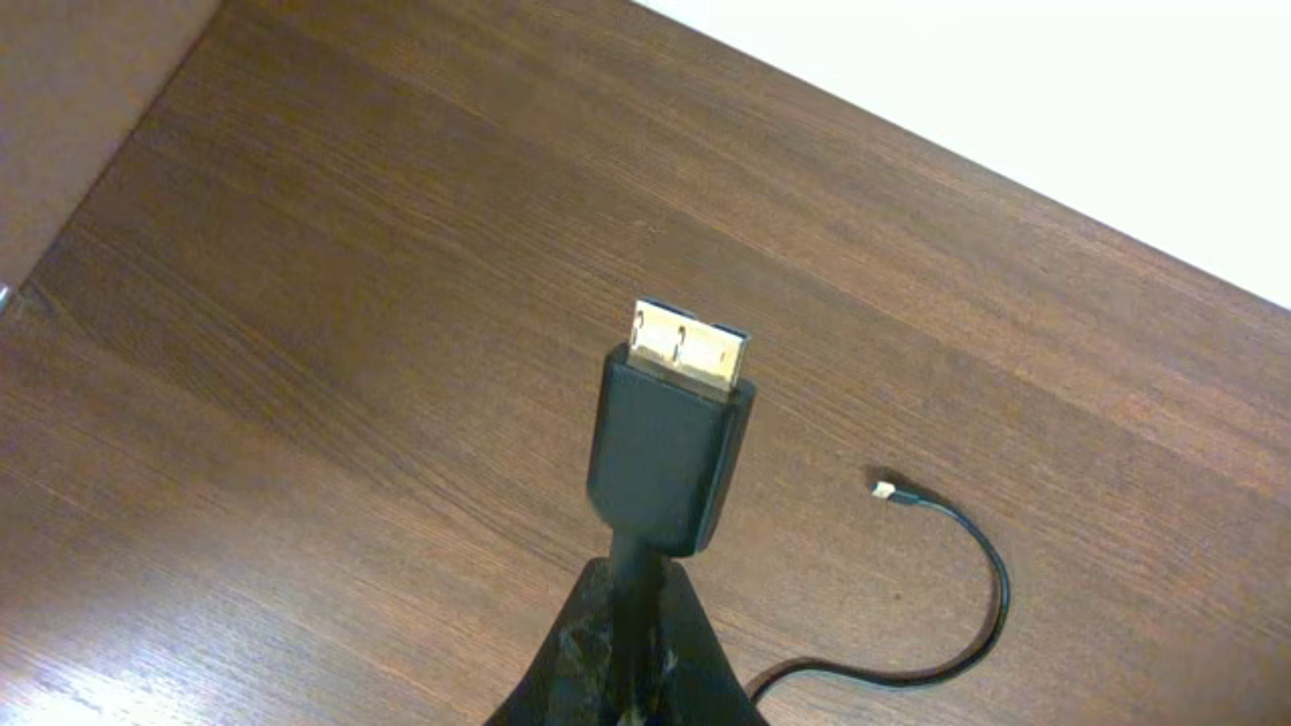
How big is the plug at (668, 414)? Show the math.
Actual size ~ 2.9 cm
Opposite edges: (633, 536), (697, 320)
Size in the image = sqrt((697 - 633)**2 + (536 - 320)**2) = 225 px
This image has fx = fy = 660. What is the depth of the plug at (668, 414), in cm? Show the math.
Distance from the camera = focal length * actual size / size in the image = 660 * 2.9 / 225 = 8.5 cm
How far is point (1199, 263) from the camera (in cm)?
51.0
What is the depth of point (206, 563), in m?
0.435
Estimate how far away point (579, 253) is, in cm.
48.9
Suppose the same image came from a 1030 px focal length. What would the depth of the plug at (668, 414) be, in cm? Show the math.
Distance from the camera = focal length * actual size / size in the image = 1030 * 2.9 / 225 = 13.3 cm
